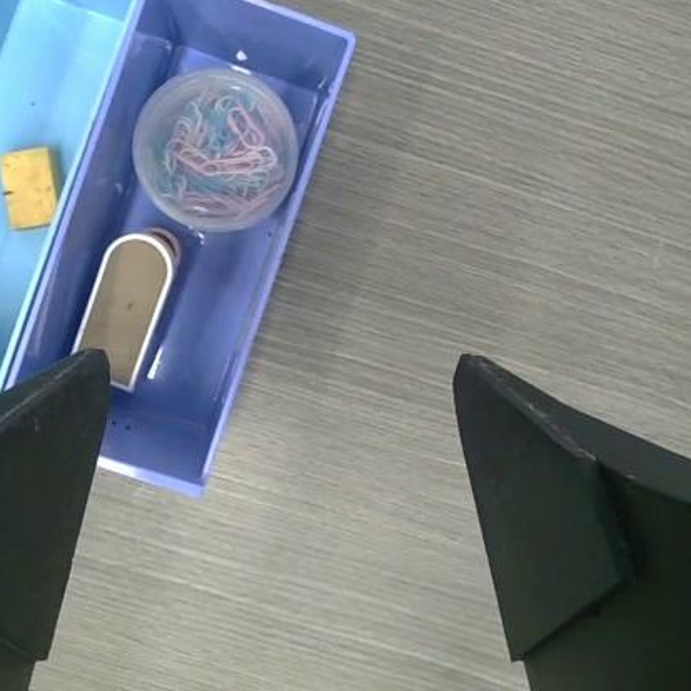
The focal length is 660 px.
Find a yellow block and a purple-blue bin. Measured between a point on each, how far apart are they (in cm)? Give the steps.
Yellow block: pixel (27, 172), depth ≈ 27.3 cm
Purple-blue bin: pixel (194, 22), depth ≈ 25.6 cm
Gap across the image ≈ 9.2 cm
Depth gap = 27.3 - 25.6 = 1.7 cm
Straight-line distance = √(gap across the image² + depth gap²) = √(9.2² + 1.7²) = 9.4 cm
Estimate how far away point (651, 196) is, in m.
0.301
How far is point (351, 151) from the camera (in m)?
0.296
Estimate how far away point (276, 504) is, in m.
0.296
